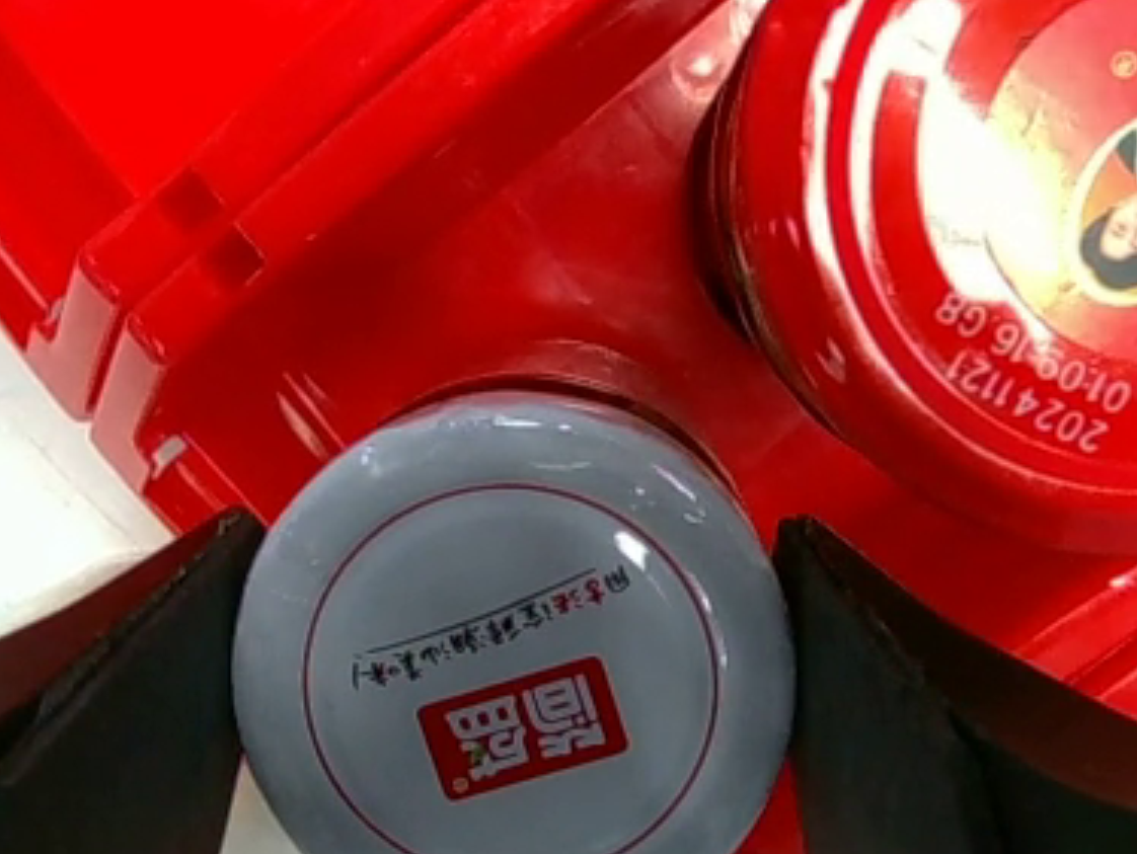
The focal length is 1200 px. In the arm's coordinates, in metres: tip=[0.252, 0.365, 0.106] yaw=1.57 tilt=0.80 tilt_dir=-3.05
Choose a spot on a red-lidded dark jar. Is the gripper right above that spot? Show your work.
Red-lidded dark jar: pixel (1129, 192)
Spot straight below the gripper: (521, 542)
Gap right in the image ≈ 0.053 m
Gap up in the image ≈ 0.039 m
Image right, in the arm's axes = (cos(yaw), sin(yaw)) = (cos(1.57), sin(1.57)) = (0.001, 1.000)
Image up, in the arm's axes = (-sin(yaw), cos(yaw)) = (-1.000, 0.001)
Move = gap right * image right + gap up * image up = 0.053 * (0.001, 1.000) + 0.039 * (-1.000, 0.001) = (-0.039, 0.053) m
Target = tip + move = (0.252, 0.365) + (-0.039, 0.053) = (0.213, 0.418) m
Distance to move = sqrt((-0.039)^2 + 0.053^2) = 0.066 m
Lined up (within 0.02 m)? 0.066 >= 0.02, so no
